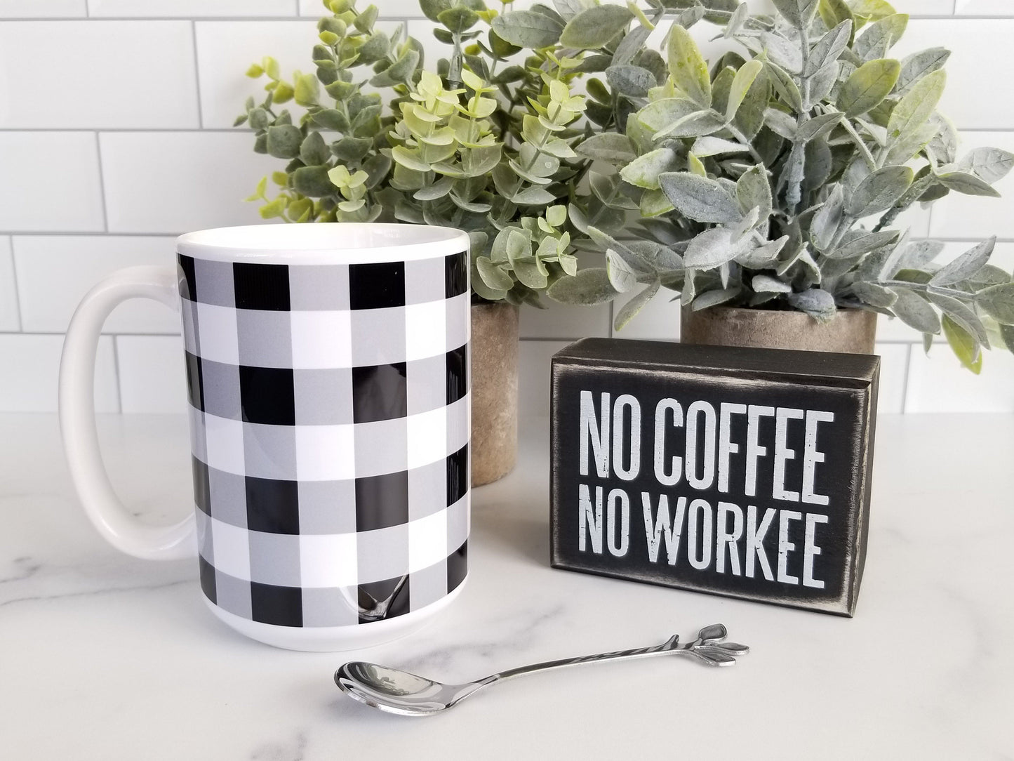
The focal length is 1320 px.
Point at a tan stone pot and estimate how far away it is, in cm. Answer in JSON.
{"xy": [779, 329], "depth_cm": 50.0}
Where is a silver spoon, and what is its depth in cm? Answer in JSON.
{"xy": [444, 697], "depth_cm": 38.0}
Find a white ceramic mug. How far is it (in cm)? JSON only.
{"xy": [307, 424], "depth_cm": 38.1}
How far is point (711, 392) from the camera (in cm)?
42.4
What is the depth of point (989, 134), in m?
0.620
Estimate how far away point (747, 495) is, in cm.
42.7
